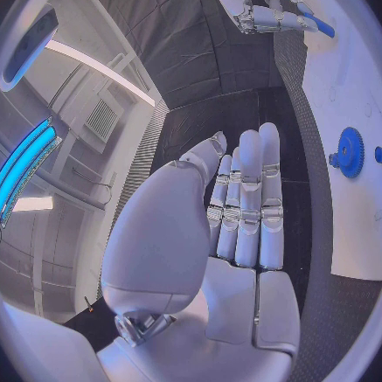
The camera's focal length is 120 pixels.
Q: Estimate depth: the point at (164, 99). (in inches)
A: approx. 49.0 in
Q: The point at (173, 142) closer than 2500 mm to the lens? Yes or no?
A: yes
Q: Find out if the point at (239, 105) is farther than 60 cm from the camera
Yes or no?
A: yes
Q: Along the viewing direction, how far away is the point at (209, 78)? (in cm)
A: approx. 92.2 cm
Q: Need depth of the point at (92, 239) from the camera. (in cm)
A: approx. 121.7 cm
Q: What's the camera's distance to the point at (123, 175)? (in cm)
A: approx. 137.1 cm
